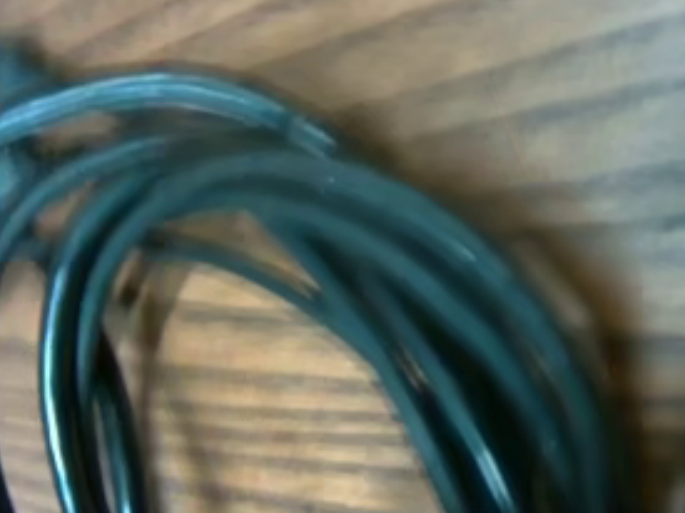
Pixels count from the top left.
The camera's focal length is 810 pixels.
I want the one farther from the camera, the spot at (539, 382) or the spot at (70, 372).

The spot at (70, 372).

Which is closer to where the photo was taken from, the spot at (148, 110) or the spot at (661, 232)?

The spot at (661, 232).

From where this photo was taken, how far away is the spot at (604, 227)? Give it in cm.

9.1cm.

How far away from the viewer does the spot at (272, 494) sit? Give it in cm.

13.3cm.

From this vantage point, how far off is the spot at (277, 404)? Give it in cm.

12.9cm.

